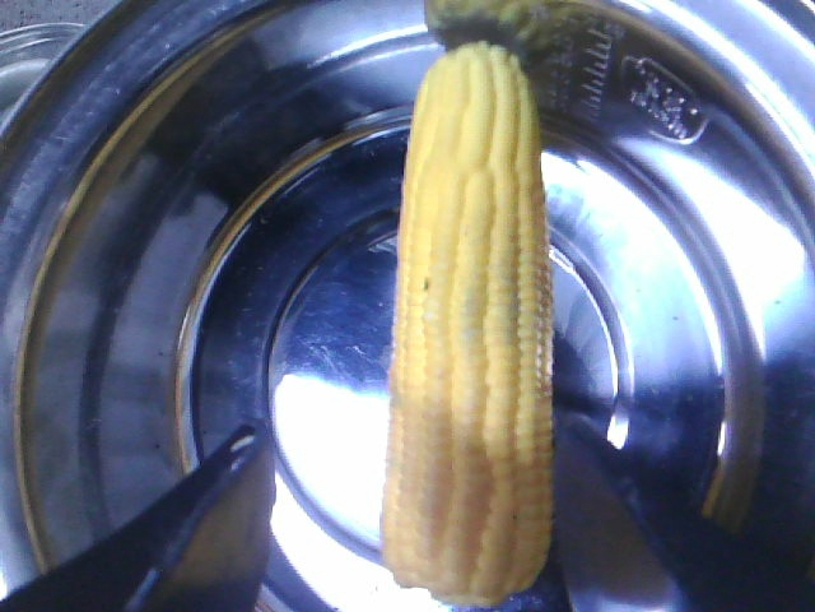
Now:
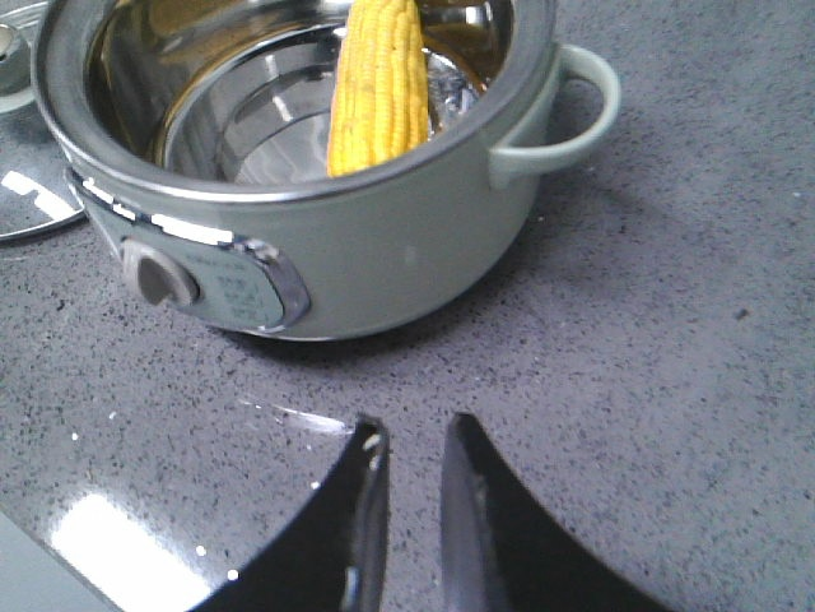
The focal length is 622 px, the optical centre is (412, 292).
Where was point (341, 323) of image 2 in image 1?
out of view
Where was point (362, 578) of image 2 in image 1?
on the gripper
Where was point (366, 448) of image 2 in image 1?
on the gripper
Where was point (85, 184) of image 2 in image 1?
out of view
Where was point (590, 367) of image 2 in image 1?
out of view
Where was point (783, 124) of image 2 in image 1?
out of view
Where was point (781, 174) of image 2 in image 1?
out of view
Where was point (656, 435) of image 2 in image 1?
out of view
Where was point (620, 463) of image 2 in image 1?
out of view
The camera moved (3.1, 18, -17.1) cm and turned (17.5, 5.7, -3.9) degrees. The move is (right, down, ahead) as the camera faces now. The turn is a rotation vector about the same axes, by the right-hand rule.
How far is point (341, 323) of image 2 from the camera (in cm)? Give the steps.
Same point in image 1: out of view, so can't triangulate
Estimated depth ≈ 30.3 cm
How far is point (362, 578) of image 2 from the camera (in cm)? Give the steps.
Same point in image 1: it moves with the camera, so can't triangulate
Estimated depth ≈ 8.9 cm
